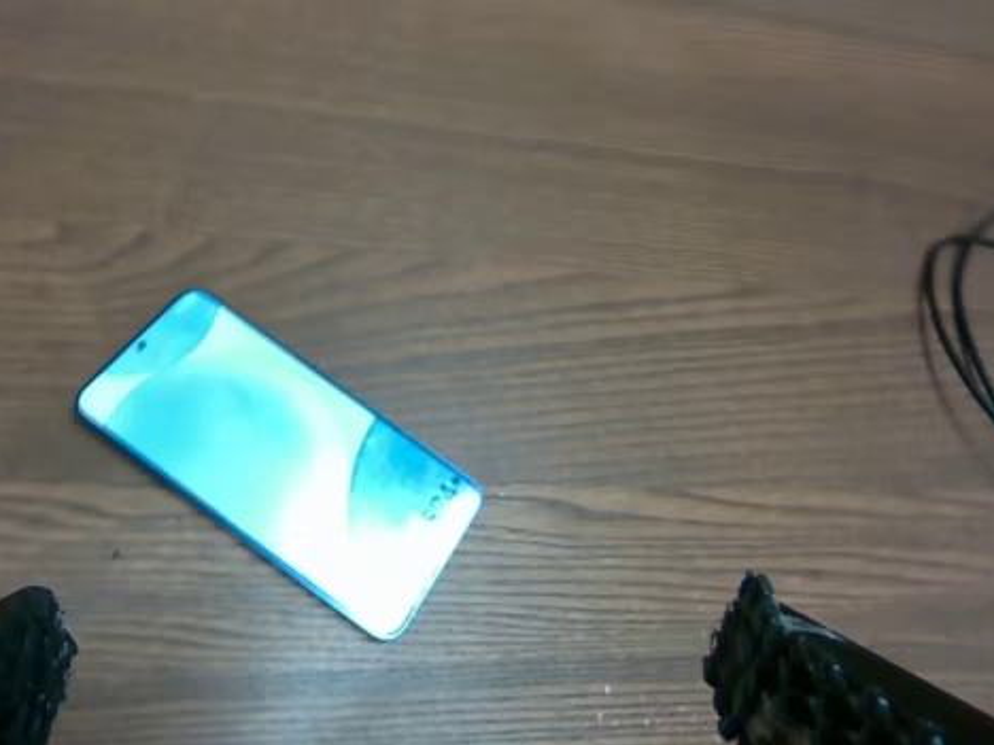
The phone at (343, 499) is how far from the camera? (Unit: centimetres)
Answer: Maybe 27.5 cm.
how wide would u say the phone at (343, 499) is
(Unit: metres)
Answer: I'd put it at 0.073 m.
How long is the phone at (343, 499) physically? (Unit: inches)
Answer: close to 6.1 in
